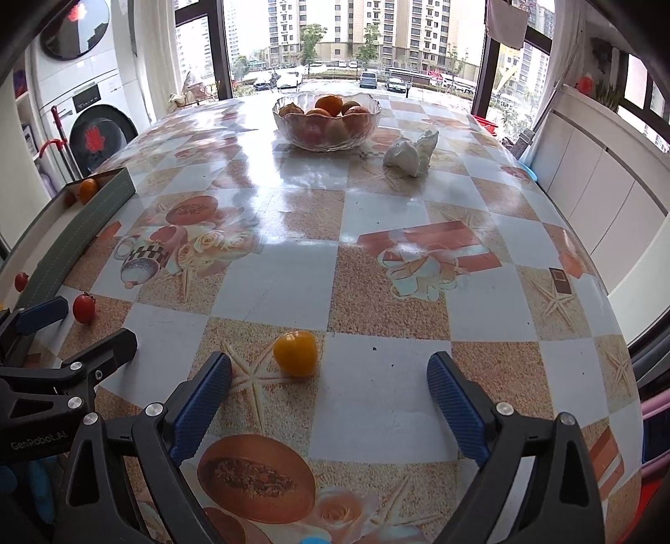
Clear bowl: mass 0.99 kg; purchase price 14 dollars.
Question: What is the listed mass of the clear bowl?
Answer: 0.99 kg

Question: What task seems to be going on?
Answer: Picking up small fruits or tomatoes

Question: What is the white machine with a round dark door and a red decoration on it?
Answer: It looks like a front-loading washing machine.

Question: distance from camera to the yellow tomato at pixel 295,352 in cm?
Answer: 10.3 cm

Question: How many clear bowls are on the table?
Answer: One

